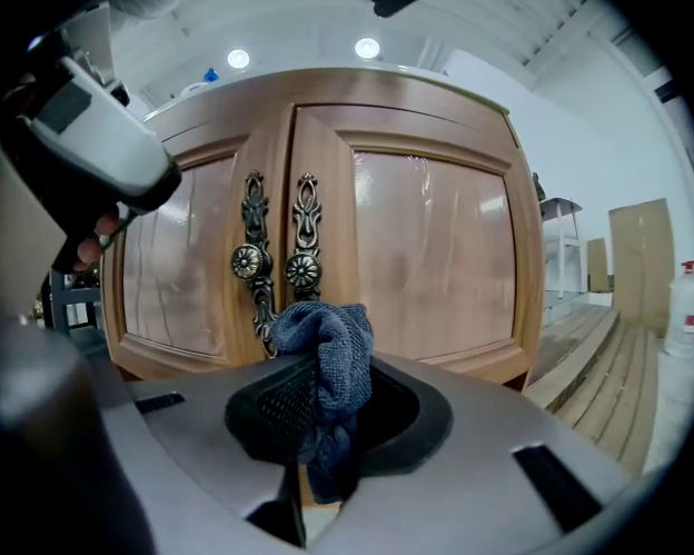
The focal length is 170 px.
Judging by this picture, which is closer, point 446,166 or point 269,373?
point 269,373

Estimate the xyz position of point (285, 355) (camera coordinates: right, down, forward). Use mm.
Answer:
(-36, 45, 89)

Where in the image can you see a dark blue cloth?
[325, 354]

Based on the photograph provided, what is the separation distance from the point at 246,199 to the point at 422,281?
0.485 ft

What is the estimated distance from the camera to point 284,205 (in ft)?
0.363

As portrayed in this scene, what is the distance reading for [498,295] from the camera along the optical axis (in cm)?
13.0

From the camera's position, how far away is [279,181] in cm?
10.8

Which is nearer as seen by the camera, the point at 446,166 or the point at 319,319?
the point at 319,319

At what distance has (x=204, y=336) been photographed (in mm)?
115

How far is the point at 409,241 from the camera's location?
12.3cm

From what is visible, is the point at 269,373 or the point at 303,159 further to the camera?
the point at 303,159

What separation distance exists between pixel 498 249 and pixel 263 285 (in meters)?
0.208

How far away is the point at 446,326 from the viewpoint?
0.129 m

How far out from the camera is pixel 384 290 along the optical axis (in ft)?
0.405

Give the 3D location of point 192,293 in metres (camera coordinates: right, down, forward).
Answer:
(-0.130, 0.014, 0.112)

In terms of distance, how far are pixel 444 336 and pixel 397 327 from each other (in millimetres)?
46

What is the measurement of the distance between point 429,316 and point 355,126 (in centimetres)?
17.3

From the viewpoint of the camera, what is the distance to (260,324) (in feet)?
0.356
